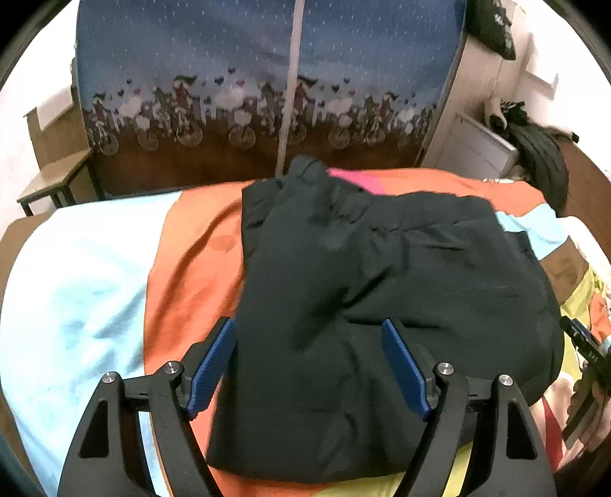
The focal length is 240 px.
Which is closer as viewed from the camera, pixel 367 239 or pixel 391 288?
pixel 391 288

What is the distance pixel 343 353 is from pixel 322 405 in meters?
0.038

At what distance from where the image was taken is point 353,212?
21.2 centimetres

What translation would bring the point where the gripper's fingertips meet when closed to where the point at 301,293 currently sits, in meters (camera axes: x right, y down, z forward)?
(-0.003, -0.012, 0.021)

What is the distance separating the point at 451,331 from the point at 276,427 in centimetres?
13.7

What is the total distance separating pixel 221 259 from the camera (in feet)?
0.763

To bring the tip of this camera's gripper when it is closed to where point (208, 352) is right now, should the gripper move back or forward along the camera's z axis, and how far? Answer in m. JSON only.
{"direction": "back", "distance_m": 0.046}

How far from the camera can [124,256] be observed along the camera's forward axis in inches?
7.59

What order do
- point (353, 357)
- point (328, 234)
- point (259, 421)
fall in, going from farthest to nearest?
1. point (328, 234)
2. point (353, 357)
3. point (259, 421)

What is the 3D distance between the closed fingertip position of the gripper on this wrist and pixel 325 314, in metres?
0.028

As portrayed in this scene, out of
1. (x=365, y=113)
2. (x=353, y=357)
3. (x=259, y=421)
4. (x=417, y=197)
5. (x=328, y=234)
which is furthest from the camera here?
(x=365, y=113)

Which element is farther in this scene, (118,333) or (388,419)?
(118,333)

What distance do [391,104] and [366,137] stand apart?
0.181m

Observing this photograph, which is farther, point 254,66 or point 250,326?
point 254,66

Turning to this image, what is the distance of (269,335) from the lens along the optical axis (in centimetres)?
13.6

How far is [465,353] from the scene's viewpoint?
0.436 ft

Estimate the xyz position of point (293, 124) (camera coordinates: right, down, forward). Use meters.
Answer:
(-0.043, -0.455, 0.709)

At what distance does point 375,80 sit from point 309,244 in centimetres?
82.4

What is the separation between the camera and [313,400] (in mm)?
126

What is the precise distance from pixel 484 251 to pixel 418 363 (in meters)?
0.159

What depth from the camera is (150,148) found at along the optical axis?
0.632 m

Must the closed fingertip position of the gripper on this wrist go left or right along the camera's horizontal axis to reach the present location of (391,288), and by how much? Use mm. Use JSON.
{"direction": "right", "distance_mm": 63}

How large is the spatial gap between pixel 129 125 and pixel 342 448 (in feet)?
3.136

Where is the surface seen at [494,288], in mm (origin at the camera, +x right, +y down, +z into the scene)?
(161, 26, 152)

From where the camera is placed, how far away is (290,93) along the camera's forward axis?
612 millimetres

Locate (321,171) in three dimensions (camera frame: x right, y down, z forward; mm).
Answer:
(15, -86, 225)

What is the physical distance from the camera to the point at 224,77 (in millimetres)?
514
